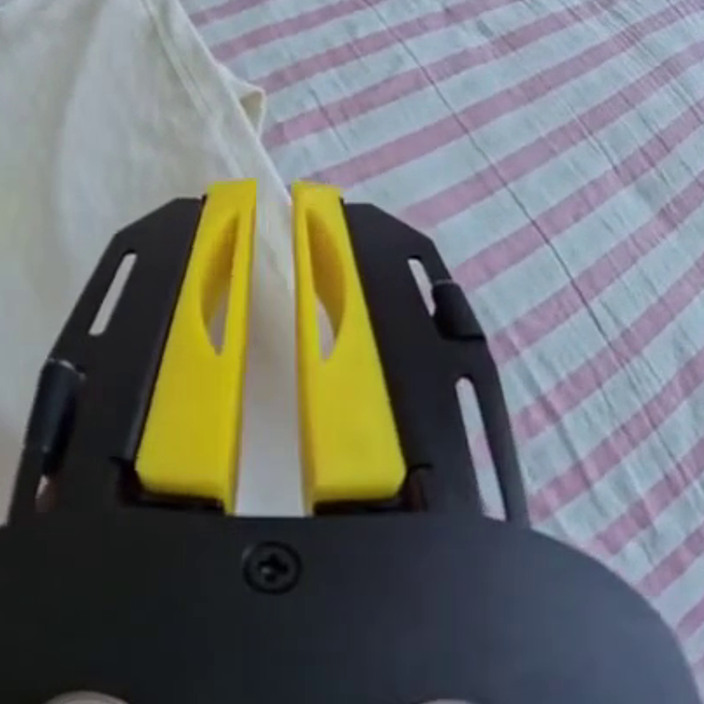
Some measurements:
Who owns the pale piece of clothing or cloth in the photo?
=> The photo can't show who owns it, so I can't tell.
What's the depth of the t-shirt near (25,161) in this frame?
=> 23.3 centimeters
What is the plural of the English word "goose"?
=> The plural of "goose" is "geese".
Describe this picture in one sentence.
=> A black gripper with two yellow fingers is held above a cream-coloured cloth item lying on a pink-and-white striped fabric.
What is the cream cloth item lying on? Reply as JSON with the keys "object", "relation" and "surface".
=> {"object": "cream cloth item", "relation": "on", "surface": "striped fabric"}
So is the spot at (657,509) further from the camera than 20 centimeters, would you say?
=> yes
